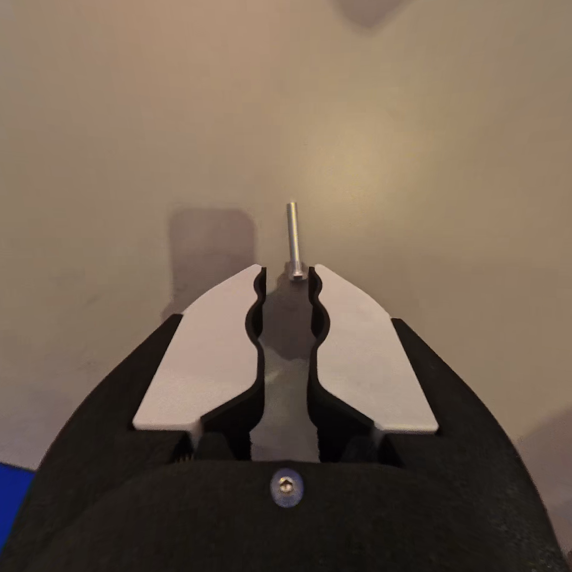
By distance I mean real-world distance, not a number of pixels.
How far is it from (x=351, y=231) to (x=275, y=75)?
90mm

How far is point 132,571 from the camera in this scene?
1.59 inches

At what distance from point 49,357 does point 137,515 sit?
0.642 feet

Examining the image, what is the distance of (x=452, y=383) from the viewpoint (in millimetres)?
73

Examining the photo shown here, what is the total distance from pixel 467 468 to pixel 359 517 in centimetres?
2.6

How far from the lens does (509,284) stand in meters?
0.177

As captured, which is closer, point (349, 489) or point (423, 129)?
point (349, 489)

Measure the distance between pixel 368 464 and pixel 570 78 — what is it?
214mm

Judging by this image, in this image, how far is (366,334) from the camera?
0.289 ft

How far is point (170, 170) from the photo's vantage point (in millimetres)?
160

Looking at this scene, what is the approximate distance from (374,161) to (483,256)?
89 millimetres

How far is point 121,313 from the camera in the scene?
0.599ft

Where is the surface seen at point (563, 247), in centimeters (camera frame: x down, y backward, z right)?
(-2.3, -17.0, 16.7)

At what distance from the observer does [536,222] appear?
0.545ft

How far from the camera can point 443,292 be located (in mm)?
178

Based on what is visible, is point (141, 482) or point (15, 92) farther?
point (15, 92)

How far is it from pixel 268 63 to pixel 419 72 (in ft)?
0.253

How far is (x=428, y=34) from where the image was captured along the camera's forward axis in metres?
0.141

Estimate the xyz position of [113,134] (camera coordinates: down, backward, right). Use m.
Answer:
(-0.081, -0.155, -0.092)

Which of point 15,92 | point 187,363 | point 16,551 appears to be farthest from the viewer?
point 15,92

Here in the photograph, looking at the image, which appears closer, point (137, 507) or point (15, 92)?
point (137, 507)

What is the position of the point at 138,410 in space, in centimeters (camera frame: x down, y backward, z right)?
(2.8, -6.6, -3.3)

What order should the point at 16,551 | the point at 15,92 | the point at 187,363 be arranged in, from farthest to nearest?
the point at 15,92
the point at 187,363
the point at 16,551
